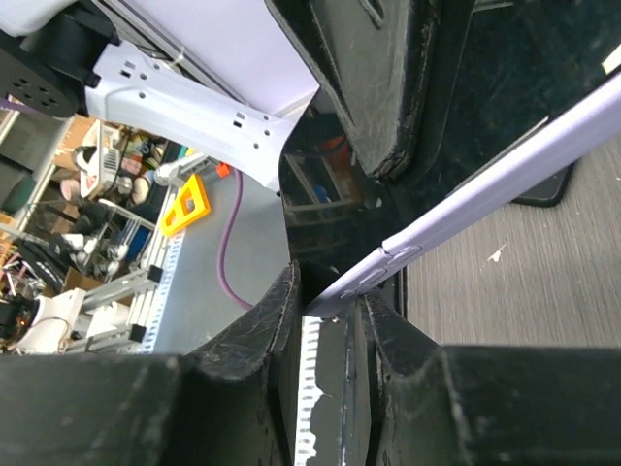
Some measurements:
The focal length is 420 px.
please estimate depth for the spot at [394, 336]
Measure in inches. 3.4 in
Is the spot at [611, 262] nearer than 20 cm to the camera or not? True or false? False
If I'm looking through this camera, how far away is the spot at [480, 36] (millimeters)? 82 mm
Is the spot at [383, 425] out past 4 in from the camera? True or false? False
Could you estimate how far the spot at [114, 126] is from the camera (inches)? 111.1 in
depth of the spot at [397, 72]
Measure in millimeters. 93 mm
